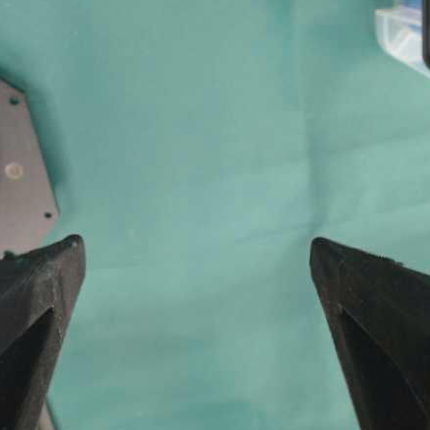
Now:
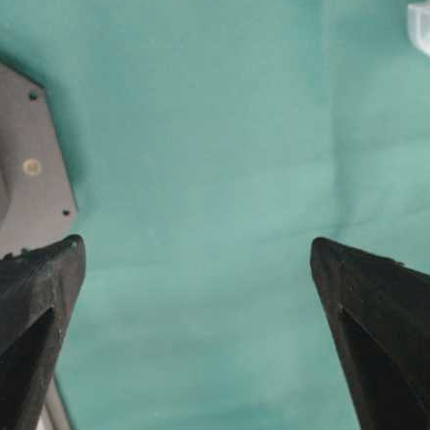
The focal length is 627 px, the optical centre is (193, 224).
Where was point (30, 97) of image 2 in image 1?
[11, 102]
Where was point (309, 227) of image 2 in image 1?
[286, 227]
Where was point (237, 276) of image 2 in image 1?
[217, 276]
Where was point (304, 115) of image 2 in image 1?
[278, 117]
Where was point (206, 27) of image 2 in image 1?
[181, 32]
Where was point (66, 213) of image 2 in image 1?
[48, 215]
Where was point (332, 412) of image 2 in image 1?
[312, 409]
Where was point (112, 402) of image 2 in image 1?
[96, 403]
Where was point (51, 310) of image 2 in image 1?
on the gripper
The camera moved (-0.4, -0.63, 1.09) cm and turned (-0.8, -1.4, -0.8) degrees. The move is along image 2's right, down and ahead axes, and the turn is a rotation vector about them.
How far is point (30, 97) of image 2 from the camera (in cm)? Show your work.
Same point in image 1: (11, 102)
Lens distortion: small
Without the rotation = (11, 102) rotated by (0.8, 1.4, 0.8) degrees = (29, 91)
Shift in y = 91 - 97 = -6 px, too small to triangulate
Depth by eye ~ 38.5 cm
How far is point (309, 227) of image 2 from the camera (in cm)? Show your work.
Same point in image 1: (286, 227)
Lens distortion: small
Without the rotation = (286, 227) rotated by (0.8, 1.4, 0.8) degrees = (302, 220)
Shift in x = 302 - 309 = -7 px, too small to triangulate
Depth by eye ~ 46.4 cm
